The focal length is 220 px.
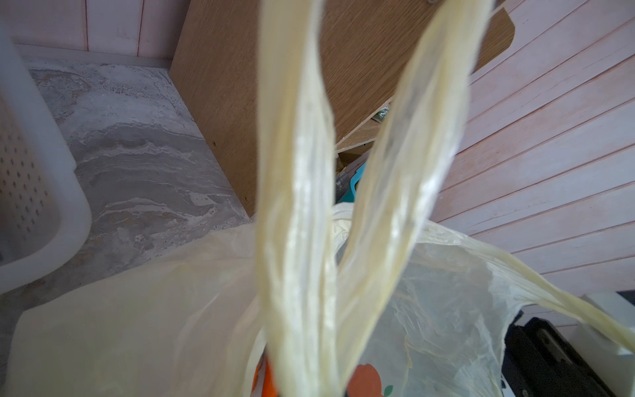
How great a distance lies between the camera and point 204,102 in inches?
13.47

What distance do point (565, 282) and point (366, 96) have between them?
2.330 ft

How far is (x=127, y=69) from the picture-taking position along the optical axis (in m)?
0.33

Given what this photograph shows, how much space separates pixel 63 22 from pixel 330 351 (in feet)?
1.53

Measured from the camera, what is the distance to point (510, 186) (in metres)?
0.54

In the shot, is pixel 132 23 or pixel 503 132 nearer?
pixel 132 23

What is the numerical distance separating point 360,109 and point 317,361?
0.20 meters

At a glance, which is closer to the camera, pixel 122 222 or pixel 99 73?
pixel 122 222

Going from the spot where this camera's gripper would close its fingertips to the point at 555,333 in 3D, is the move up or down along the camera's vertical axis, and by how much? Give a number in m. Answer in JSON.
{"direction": "down", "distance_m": 0.071}

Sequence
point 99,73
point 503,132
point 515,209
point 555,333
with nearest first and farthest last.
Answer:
1. point 555,333
2. point 99,73
3. point 503,132
4. point 515,209

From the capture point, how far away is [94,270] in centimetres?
22.1

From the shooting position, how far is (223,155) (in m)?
0.35

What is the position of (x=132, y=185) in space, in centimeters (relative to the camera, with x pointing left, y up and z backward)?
(21.9, 2.2, -27.3)

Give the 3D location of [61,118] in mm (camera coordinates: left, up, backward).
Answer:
(283, 93, -252)

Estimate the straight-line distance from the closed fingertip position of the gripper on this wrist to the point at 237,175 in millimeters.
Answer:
294

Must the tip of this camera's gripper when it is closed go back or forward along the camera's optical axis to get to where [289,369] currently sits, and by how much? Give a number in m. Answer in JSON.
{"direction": "back", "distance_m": 0.033}

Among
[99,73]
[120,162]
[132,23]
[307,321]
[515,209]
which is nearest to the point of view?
[307,321]

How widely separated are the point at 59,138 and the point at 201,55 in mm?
217

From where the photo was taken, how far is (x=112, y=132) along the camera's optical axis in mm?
281

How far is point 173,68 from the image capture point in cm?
35.9

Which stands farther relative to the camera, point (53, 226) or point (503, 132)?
point (503, 132)

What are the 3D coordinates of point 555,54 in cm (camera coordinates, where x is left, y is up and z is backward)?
(-47.6, 27.5, -43.3)

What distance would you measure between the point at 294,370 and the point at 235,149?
0.31m

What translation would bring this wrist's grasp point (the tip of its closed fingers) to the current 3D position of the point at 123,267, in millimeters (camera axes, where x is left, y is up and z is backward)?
(199, -11, -142)

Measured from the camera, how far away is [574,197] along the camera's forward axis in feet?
1.59

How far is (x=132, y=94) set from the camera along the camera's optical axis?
318mm

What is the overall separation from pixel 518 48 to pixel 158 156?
0.69 m
